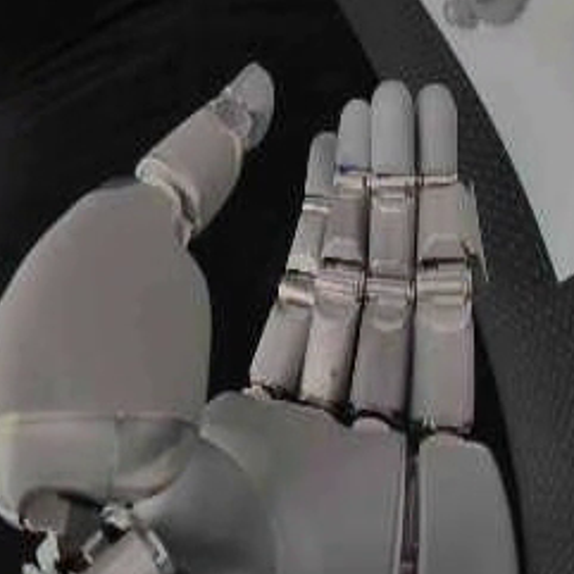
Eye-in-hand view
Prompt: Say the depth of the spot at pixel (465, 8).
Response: Approximately 16.4 cm.

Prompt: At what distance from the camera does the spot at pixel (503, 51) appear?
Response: Approximately 16.1 cm.

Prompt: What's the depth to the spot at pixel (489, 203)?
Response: Approximately 24.1 cm.

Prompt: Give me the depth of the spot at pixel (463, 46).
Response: Approximately 19.9 cm.

